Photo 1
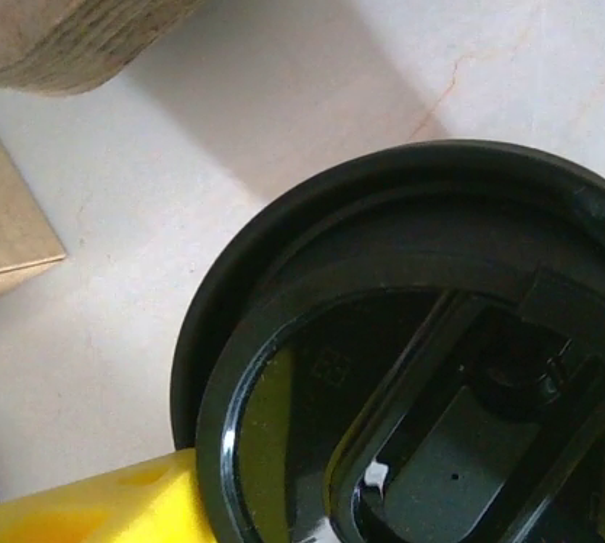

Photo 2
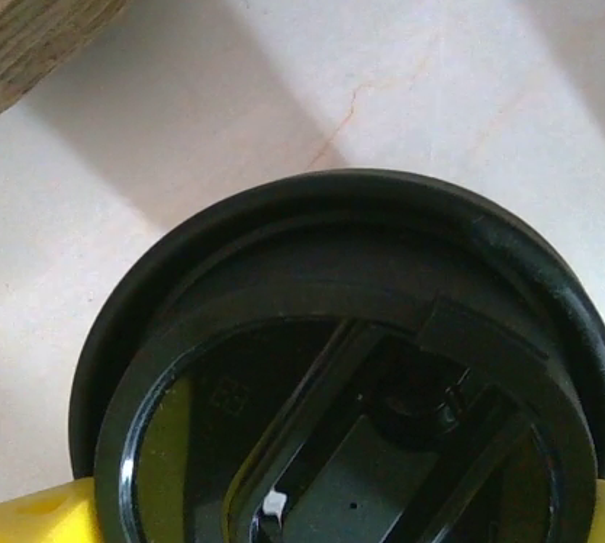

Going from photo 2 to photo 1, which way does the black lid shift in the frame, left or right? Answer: right
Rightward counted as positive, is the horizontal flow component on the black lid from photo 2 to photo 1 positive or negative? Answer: positive
